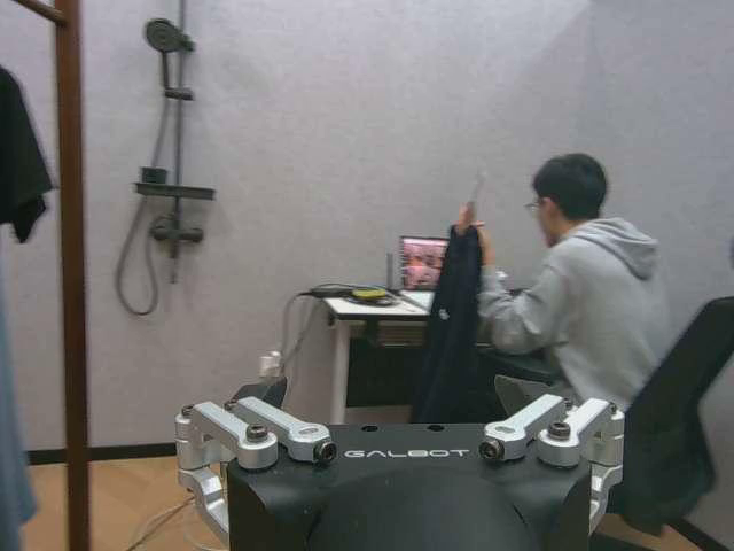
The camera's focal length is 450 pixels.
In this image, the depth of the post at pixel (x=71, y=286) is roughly 39.7 inches.
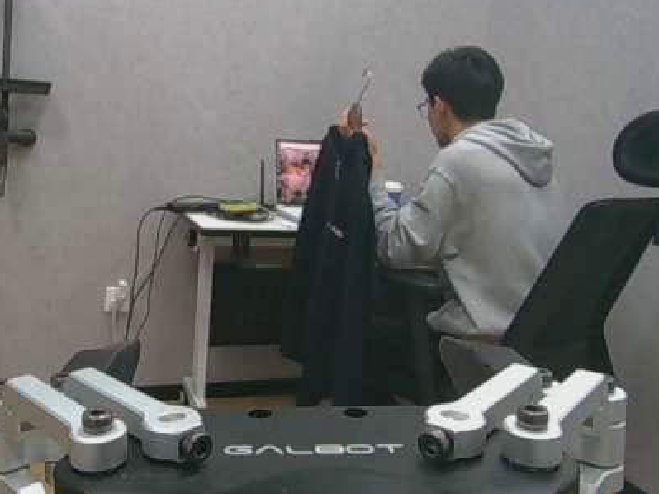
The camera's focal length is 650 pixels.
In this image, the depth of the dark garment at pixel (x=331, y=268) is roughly 60.8 inches.
